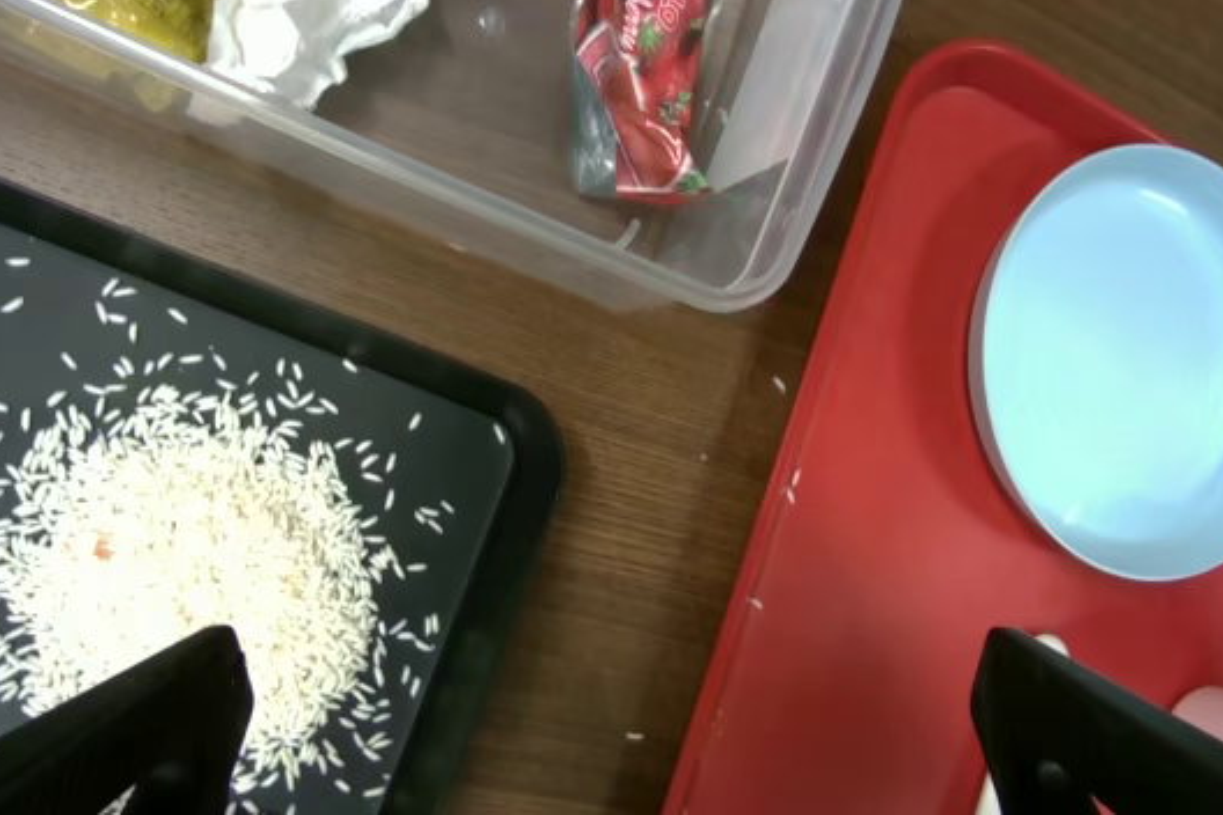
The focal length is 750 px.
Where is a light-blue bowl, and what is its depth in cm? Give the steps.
Location: (1143, 327)
Edge pixels: (1145, 147), (1145, 579)
Apparent size = 579 - 147 = 432 px
Real size: about 18.8 cm
Depth = focal length * real size / apparent size = 750 * 18.8 / 432 = 32.6 cm
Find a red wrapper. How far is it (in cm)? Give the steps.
Location: (640, 17)
Edge pixels: (575, 92), (693, 92)
Apparent size = 693 - 575 = 118 px
Real size: about 4.2 cm
Depth = focal length * real size / apparent size = 750 * 4.2 / 118 = 26.7 cm
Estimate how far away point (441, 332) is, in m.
0.259
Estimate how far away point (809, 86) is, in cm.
20.6
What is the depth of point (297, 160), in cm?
23.6
